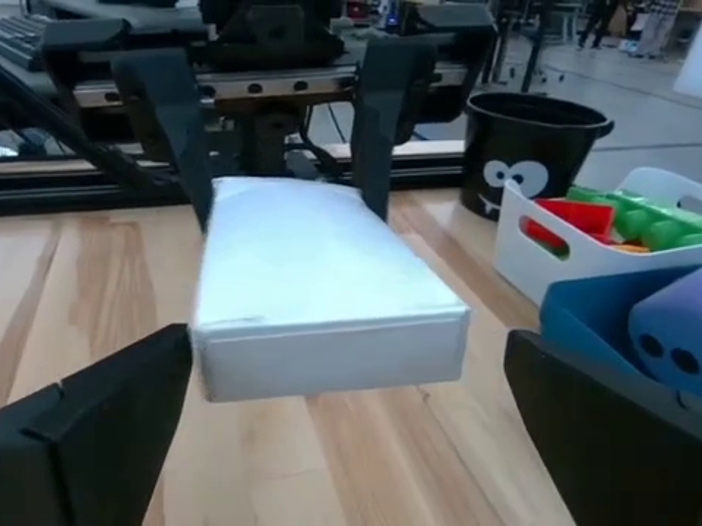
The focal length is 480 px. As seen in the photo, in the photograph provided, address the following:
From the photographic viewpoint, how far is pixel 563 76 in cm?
530.7

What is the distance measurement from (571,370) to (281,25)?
175 millimetres

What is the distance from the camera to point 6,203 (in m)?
0.443

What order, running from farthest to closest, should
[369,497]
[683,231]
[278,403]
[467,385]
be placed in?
[683,231] > [467,385] > [278,403] > [369,497]

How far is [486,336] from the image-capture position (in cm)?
37.7

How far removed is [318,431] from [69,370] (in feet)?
0.545

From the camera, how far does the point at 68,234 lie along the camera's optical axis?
434 mm

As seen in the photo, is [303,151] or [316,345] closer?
[316,345]

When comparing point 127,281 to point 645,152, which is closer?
point 127,281

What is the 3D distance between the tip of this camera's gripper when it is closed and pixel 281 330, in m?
0.019

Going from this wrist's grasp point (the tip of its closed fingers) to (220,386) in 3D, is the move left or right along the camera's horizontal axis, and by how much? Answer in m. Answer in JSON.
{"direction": "left", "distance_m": 0.028}

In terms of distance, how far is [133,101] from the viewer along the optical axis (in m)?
0.180

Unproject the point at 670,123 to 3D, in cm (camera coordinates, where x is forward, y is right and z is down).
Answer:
(433.2, 271.4, -119.3)

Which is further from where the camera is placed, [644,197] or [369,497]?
[644,197]

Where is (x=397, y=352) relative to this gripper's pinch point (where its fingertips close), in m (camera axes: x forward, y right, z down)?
(-0.004, 0.009, 0.001)

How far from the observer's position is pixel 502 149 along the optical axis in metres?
0.512

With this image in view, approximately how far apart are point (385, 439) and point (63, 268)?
302mm

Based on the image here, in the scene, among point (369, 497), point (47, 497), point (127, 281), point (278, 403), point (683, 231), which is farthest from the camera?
point (683, 231)

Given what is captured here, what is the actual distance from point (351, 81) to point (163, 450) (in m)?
0.173

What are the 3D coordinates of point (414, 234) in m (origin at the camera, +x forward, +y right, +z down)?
(0.511, 0.065, -0.030)

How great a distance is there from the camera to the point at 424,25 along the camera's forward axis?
195 millimetres

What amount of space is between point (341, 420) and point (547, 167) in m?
0.357

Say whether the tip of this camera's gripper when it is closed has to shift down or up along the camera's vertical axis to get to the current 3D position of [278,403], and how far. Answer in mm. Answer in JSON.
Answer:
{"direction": "down", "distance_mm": 69}

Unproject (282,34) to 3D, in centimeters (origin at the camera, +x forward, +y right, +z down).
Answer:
(19.9, -2.9, -9.6)

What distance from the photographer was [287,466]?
0.849ft

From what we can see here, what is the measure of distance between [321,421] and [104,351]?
0.513 ft

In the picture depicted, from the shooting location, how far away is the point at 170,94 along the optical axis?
0.571ft
